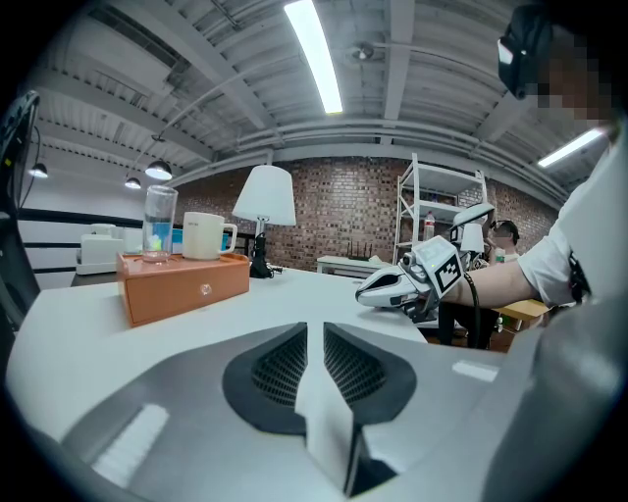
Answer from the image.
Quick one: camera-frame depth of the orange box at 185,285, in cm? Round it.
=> 18 centimeters or so.
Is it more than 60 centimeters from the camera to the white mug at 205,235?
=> No
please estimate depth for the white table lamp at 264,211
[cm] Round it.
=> Estimated at 40 centimeters.
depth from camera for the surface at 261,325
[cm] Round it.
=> It's 20 centimeters away.
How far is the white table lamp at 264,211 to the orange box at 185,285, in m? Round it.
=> Around 0.28 meters, point to point.
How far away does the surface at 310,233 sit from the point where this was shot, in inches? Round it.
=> It's roughly 91 inches from the lens.
